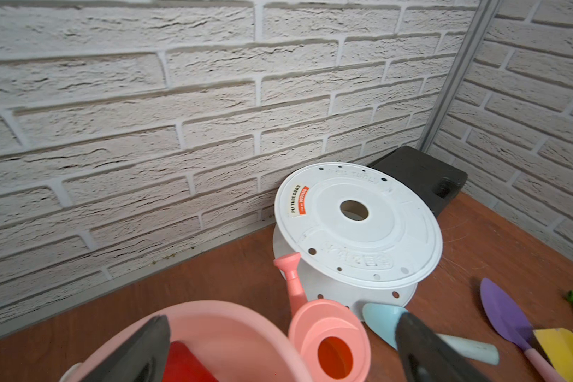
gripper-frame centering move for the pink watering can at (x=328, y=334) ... right: 5.3 cm, down: 18.6 cm
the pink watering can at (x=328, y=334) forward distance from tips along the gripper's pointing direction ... 11.7 cm
